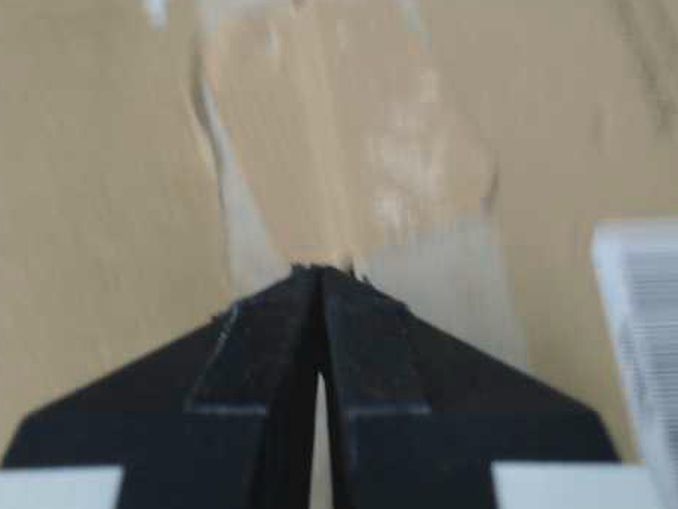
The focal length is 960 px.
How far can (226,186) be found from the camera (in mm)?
197

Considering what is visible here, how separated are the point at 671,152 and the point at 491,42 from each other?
1.80 inches

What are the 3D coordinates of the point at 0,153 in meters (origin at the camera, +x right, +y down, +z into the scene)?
(-0.073, -0.022, 0.207)

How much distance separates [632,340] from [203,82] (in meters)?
0.10

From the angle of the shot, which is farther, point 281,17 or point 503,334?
point 281,17

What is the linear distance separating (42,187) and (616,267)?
11.8 centimetres

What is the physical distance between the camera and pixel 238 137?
0.662 ft

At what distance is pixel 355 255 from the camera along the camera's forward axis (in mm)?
186

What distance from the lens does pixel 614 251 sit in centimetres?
18.8

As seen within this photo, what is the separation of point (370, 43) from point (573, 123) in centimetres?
4.7

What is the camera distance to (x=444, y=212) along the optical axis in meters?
0.19

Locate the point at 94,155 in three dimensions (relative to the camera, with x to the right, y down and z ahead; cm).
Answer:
(-5.2, -2.1, 20.4)

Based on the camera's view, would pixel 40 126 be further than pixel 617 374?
Yes

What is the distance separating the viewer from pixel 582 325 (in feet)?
0.59

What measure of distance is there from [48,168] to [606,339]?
0.12m

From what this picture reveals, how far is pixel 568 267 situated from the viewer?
18.6 cm

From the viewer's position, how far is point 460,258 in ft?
0.61

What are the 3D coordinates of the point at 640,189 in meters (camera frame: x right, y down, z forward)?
(0.061, -0.013, 0.197)

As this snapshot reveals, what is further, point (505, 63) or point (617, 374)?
point (505, 63)

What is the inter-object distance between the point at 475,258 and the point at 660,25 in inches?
3.20

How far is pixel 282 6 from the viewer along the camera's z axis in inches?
8.59
